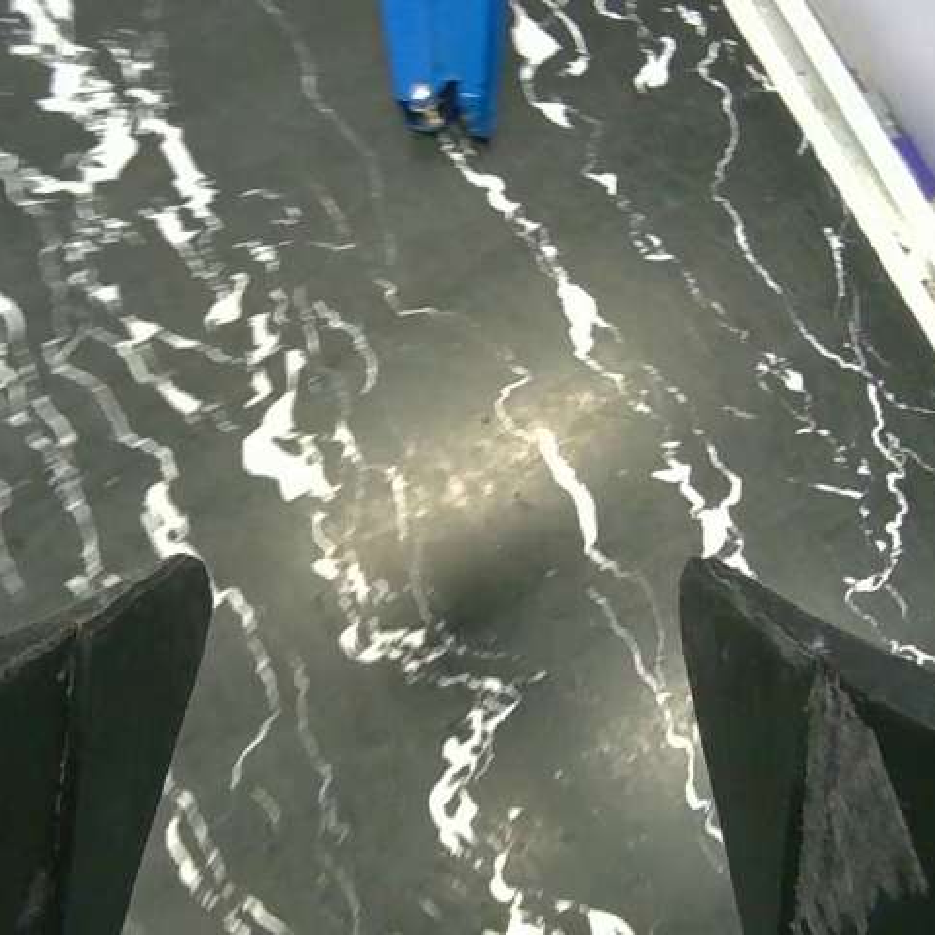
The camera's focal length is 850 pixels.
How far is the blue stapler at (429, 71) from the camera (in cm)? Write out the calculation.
Physical size ~ 3.8 cm
Opposite edges: (390, 71), (495, 71)
Size in pixels = 495 - 390 = 105 px
Distance = focal length * physical size / size in pixels = 850 * 3.8 / 105 = 30.8 cm
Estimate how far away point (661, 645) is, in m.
0.317
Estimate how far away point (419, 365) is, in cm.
32.5
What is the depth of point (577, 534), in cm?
32.0
